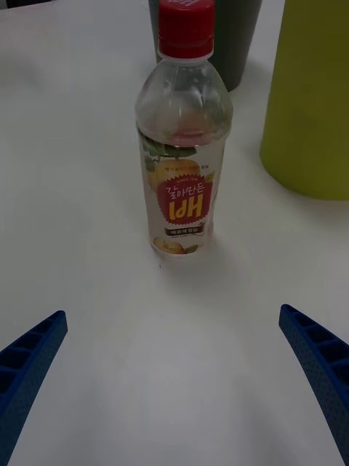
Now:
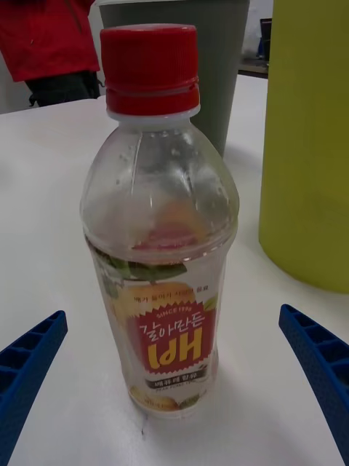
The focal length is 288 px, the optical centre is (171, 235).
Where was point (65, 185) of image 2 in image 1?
[96, 91]
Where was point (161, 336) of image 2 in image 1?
[178, 196]
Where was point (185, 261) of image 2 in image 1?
[195, 146]
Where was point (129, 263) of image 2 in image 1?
[165, 145]
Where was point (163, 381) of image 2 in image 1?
[176, 231]
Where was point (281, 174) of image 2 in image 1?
[282, 95]
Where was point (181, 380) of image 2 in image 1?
[187, 232]
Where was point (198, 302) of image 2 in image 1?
[201, 175]
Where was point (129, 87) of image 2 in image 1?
[173, 40]
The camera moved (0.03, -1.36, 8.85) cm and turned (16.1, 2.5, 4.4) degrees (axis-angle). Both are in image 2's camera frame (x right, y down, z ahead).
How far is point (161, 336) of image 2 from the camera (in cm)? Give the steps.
Same point in image 1: (178, 196)
Lens distortion: small
Corrected for the turn = (178, 196) rotated by (-16.1, -2.5, -4.4) degrees = (165, 277)
Parallax in y = 277 - 336 = -59 px
Pixels from centre = 277 - 235 = 42 px
Depth = (focal length · move down - pixels from centre · move ahead) / parallax = (288 · (-1.36) - 42 · 8.85) / (-59) = (-391.68 - 371.7) / (-59) = -763.38 / (-59) = 12.9 cm
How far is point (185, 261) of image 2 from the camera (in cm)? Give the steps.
Same point in image 1: (195, 146)
Lens distortion: small
Corrected for the turn = (195, 146) rotated by (-16.1, -2.5, -4.4) degrees = (178, 229)
Parallax in y = 229 - 261 = -32 px
Pixels from centre = 229 - 235 = -6 px
Depth = (focal length · move down - pixels from centre · move ahead) / parallax = (288 · (-1.36) - (-6) · 8.85) / (-32) = (-391.68 - (-53.1)) / (-32) = -338.58 / (-32) = 10.6 cm
